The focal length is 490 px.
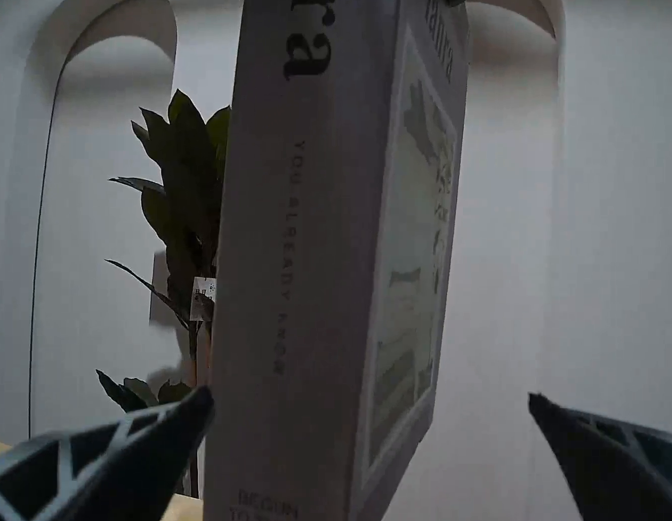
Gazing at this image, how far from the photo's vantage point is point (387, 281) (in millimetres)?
134

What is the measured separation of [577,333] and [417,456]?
0.666 meters

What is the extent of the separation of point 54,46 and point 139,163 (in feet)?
2.397

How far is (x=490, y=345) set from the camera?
150.3 centimetres

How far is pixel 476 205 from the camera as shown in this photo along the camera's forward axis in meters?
1.544

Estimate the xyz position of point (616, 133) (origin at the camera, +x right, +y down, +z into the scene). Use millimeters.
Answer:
(765, -354, 1252)

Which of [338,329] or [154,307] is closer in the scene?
[338,329]

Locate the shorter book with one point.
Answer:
(316, 260)

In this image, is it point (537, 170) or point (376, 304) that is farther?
point (537, 170)

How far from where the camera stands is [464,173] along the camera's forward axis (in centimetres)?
156.3

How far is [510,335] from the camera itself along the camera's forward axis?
4.864ft

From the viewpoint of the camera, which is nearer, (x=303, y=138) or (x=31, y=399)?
(x=303, y=138)

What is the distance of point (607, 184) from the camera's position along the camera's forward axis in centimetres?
125.1

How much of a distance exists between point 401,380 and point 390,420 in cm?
1.6

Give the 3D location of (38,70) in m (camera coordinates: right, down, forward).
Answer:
(-1.298, -0.825, 2.043)

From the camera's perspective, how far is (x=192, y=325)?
4.779 ft

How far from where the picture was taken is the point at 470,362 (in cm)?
152.2

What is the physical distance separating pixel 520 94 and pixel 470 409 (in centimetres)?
103.0
